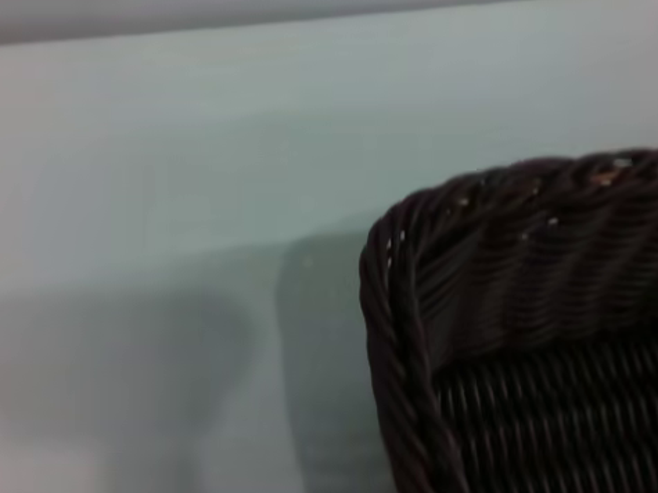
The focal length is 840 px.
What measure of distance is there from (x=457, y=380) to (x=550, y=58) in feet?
0.653

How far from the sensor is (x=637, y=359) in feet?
1.296

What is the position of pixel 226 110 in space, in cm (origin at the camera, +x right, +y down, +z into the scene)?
(-5.1, -6.9, 42.1)

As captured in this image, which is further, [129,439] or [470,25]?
[470,25]

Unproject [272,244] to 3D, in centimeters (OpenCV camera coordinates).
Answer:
(-2.6, -0.1, 39.0)

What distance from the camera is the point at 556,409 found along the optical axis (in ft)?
1.228

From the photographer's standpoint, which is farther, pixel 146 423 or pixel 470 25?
pixel 470 25

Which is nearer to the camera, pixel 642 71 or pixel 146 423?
pixel 146 423

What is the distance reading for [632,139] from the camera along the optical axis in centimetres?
44.7

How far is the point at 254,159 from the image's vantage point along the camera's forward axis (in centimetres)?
41.0

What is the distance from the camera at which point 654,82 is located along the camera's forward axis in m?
0.472

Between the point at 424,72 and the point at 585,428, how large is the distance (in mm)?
199

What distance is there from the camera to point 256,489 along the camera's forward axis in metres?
0.338

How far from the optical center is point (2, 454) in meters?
0.330

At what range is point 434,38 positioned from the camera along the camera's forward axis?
0.466 metres

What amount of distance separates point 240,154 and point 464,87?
0.420ft

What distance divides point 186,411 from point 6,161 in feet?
0.480

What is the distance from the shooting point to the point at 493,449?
0.359 metres

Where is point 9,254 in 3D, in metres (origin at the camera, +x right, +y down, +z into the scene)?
(-0.140, 0.003, 0.366)

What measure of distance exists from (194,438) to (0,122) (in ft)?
0.585

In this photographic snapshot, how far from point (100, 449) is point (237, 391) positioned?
0.196 ft
